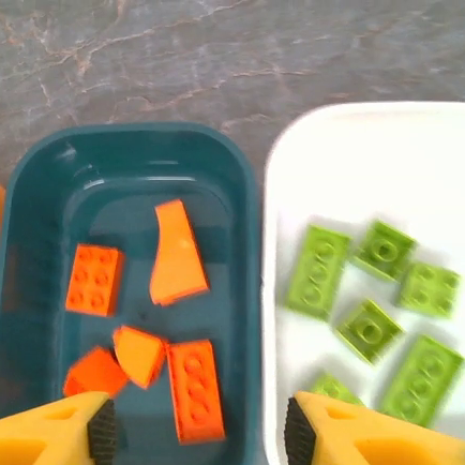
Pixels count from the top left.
Query: Does the oblong orange lego at column 196, row 391 measure narrower than 0.08 metres? Yes or no?
Result: Yes.
Query: Pretend the robot grabs the oblong orange lego at column 196, row 391 and brings it to the teal tub at column 33, row 321. Does the gripper carry it left or right in the frame?
Result: Left.
Query: Regarding the picture, is the oblong orange lego at column 196, row 391 down or up from the teal tub at column 33, row 321?
Result: Down.
